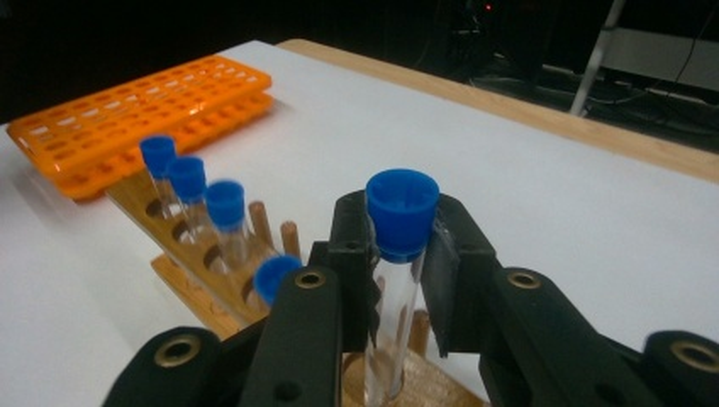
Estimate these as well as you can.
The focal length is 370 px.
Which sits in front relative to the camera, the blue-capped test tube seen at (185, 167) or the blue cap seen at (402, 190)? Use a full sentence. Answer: Comparing how far the blue-capped test tube seen at (185, 167) and the blue cap seen at (402, 190) are from the camera, the nearer is the blue cap.
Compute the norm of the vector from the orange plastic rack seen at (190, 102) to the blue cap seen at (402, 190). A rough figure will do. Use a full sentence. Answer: Taking depth into account, the orange plastic rack seen at (190, 102) and the blue cap seen at (402, 190) are 38 cm apart.
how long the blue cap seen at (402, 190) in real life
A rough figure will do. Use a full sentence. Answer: At its longest, the blue cap seen at (402, 190) measures roughly 2 cm.
